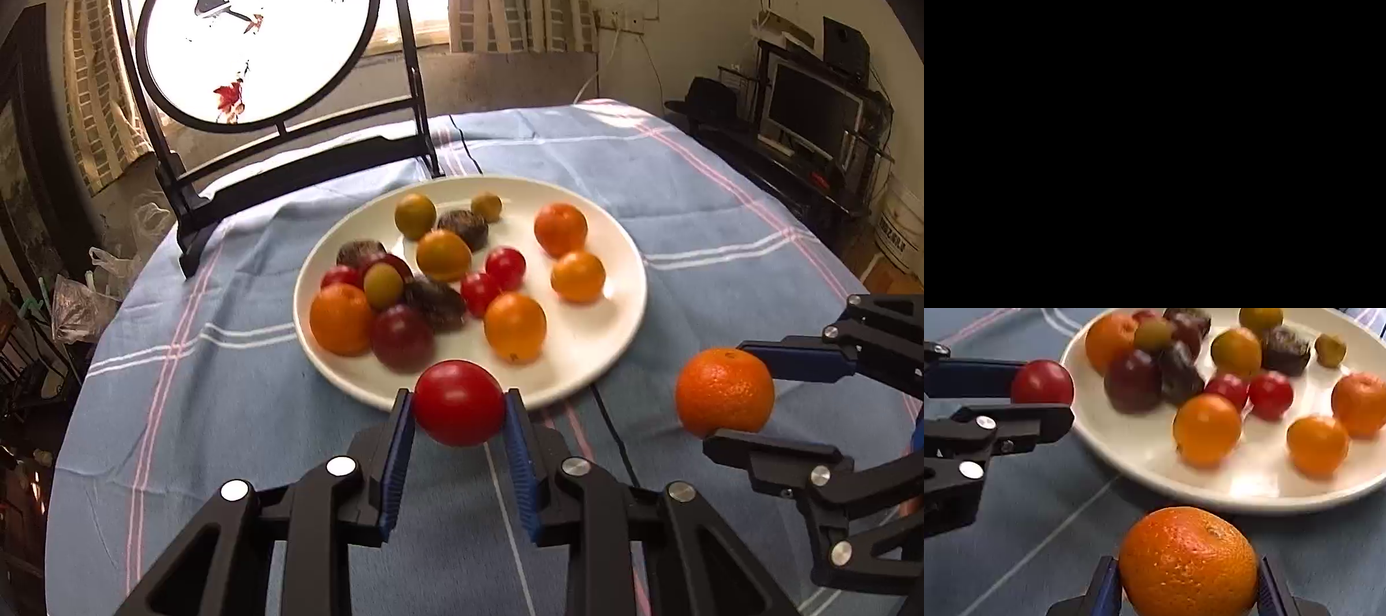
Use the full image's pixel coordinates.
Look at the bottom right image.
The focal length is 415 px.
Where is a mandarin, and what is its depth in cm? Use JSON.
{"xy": [1189, 572], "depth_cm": 10.9}
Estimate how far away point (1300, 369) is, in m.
0.31
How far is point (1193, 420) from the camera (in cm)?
22.8
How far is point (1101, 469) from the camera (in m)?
0.25
